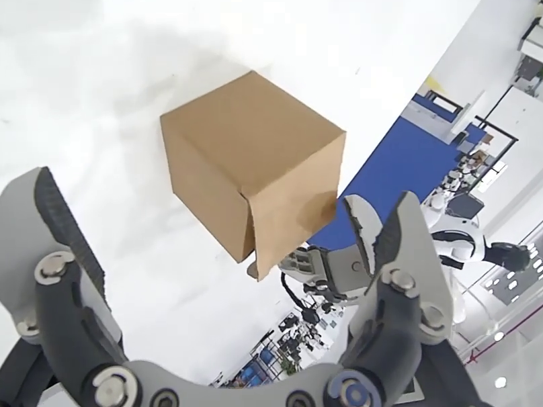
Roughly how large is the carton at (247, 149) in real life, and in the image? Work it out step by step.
Physical size ≈ 12.4 cm
Edges: (200, 96), (319, 229)
Apparent size = √((319 - 200)² + (229 - 96)²) = 178 px
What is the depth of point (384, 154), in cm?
105.9
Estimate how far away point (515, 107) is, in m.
5.781
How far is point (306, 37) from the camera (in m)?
0.244
